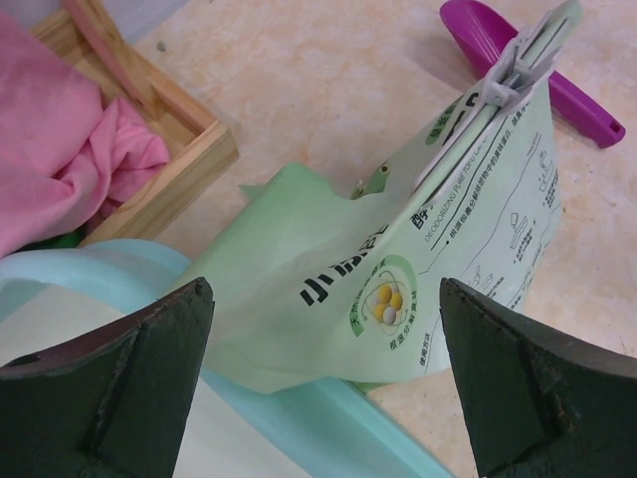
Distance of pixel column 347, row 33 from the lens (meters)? 0.457
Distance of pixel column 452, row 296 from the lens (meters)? 0.135
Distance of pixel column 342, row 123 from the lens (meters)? 0.420
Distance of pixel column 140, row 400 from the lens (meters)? 0.094
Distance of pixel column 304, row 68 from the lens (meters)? 0.442
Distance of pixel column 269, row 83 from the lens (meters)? 0.435
